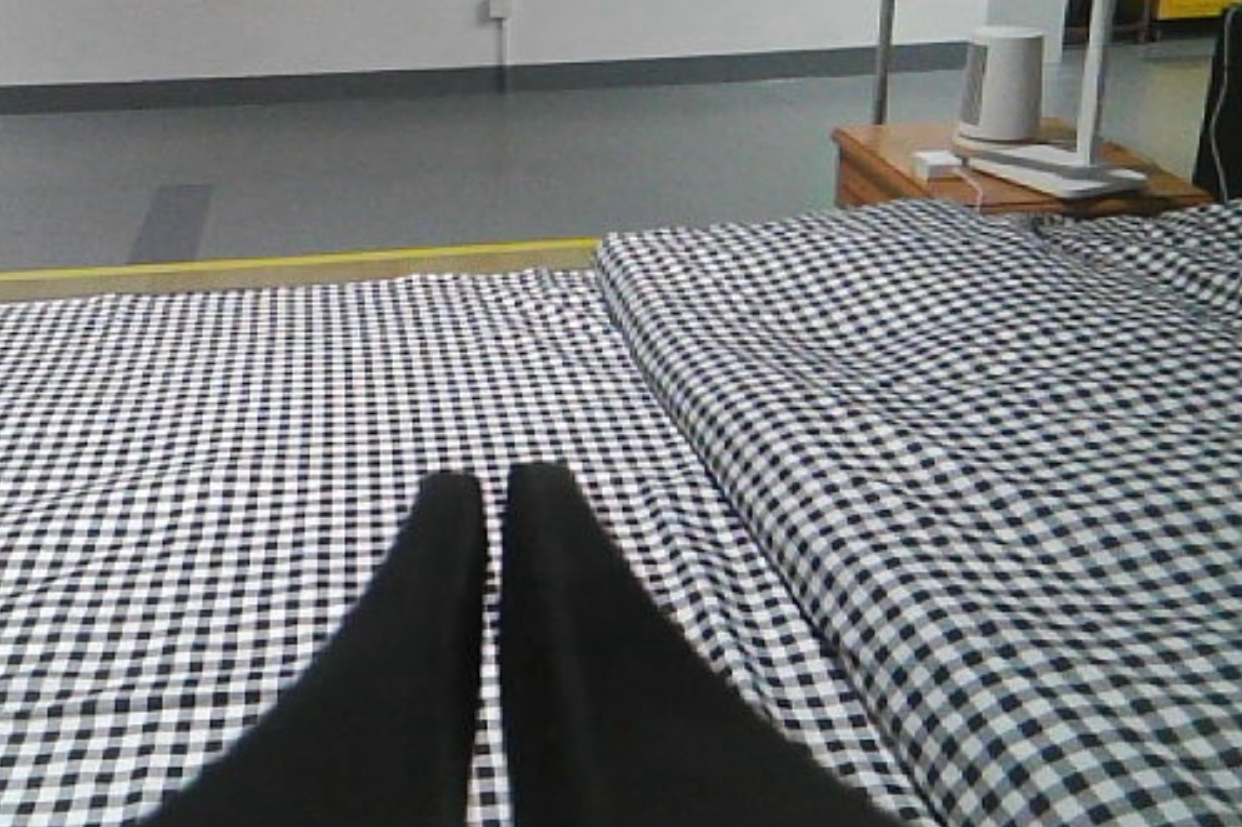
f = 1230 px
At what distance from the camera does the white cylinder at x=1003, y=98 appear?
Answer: 1969 mm.
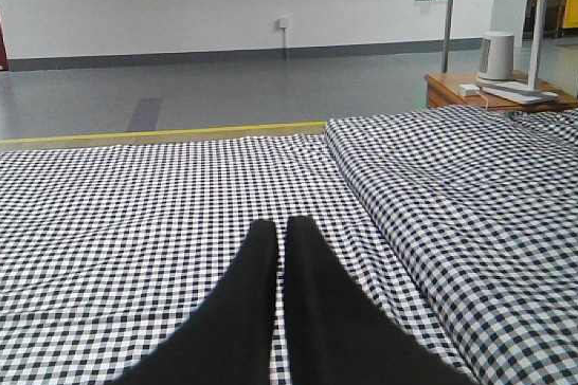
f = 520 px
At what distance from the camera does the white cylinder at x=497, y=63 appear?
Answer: 1971 mm.
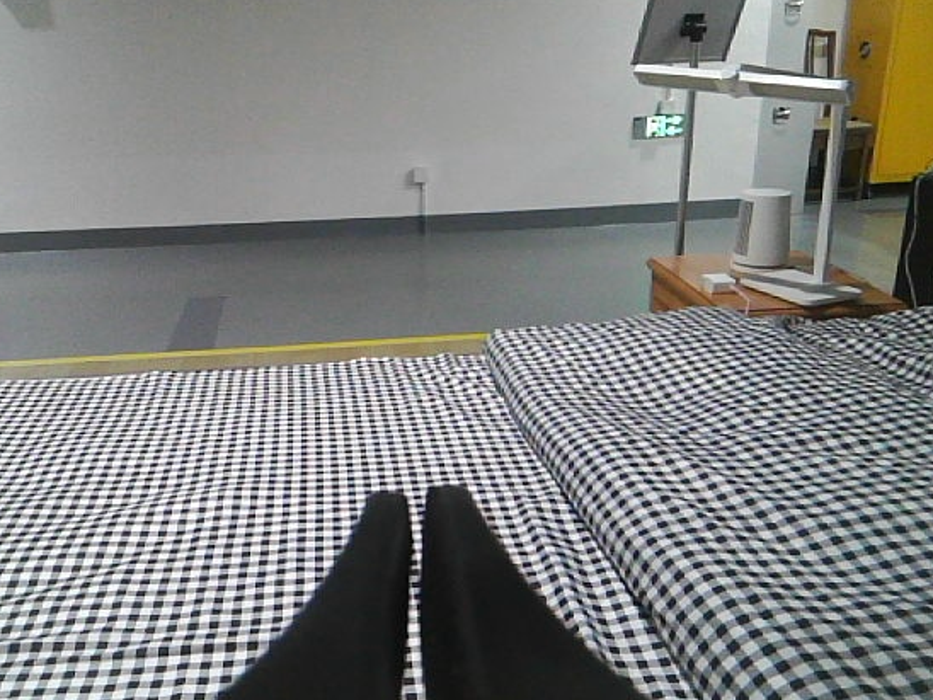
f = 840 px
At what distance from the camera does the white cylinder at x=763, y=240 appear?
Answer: 1970 mm.
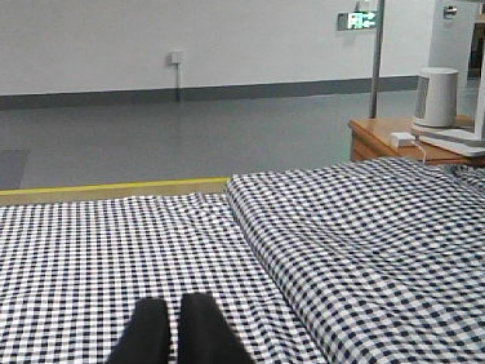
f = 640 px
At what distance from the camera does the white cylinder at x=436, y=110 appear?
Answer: 1973 mm.
